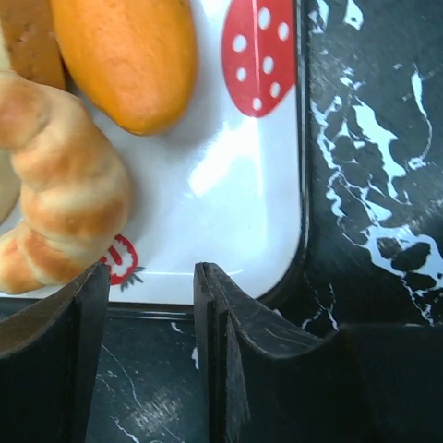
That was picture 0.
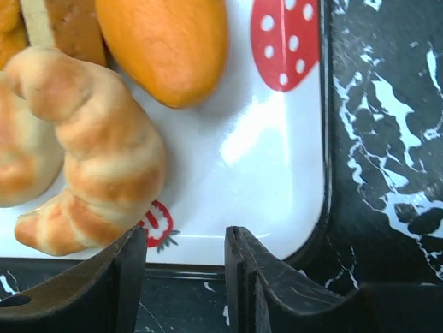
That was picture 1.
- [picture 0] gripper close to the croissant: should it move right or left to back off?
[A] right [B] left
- [A]
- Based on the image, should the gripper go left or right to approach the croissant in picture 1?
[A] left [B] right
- [A]
